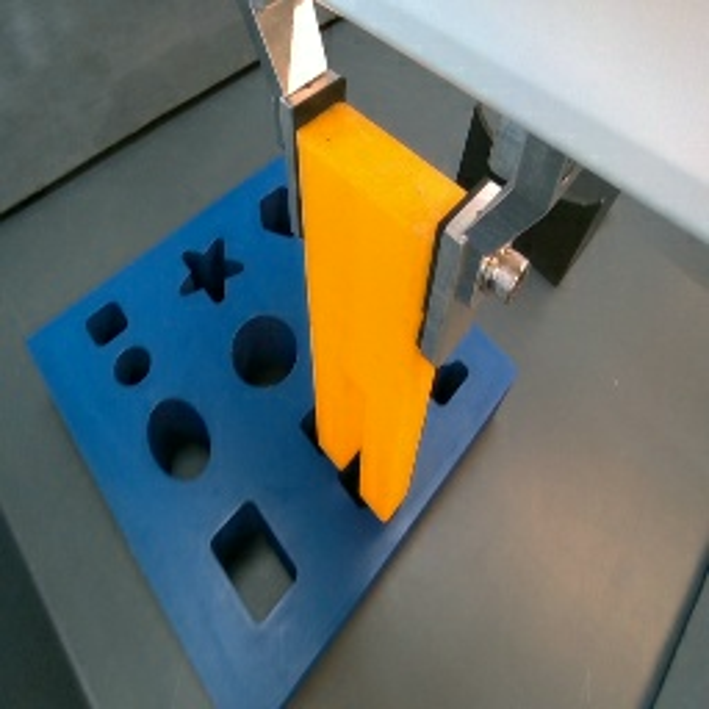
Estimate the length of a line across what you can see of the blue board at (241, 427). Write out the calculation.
Physical span ~ 22.7 cm
Endpoints: (86, 296), (388, 552)
Span in the image = sqrt((388 - 86)**2 + (552 - 296)**2) = 396 px
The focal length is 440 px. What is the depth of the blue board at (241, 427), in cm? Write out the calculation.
Distance = focal length * physical span / span in the image = 440 * 22.7 / 396 = 25.2 cm
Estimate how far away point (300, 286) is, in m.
0.30
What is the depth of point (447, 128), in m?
0.46
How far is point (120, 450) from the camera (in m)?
0.24
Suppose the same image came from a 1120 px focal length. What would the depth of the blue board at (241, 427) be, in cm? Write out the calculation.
Distance = focal length * physical span / span in the image = 1120 * 22.7 / 396 = 64.2 cm
